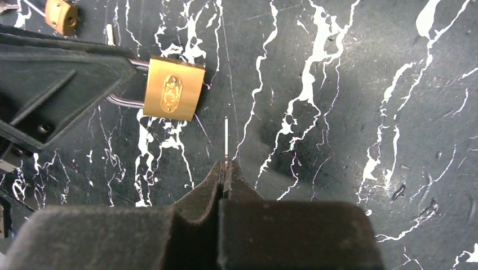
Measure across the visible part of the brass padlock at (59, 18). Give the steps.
Real size ≈ 3.0 cm
Endpoints: (45, 18), (77, 18)
Apparent size = 77 − 45 = 32 px
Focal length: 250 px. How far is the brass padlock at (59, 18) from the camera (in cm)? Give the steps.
Depth = focal length × real size ÷ apparent size = 250 × 3.0 ÷ 32 = 23.4 cm
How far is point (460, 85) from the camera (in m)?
0.144
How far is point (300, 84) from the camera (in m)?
0.176
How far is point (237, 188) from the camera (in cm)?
9.7
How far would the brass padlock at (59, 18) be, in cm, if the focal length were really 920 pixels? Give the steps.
Depth = focal length × real size ÷ apparent size = 920 × 3.0 ÷ 32 = 86.2 cm
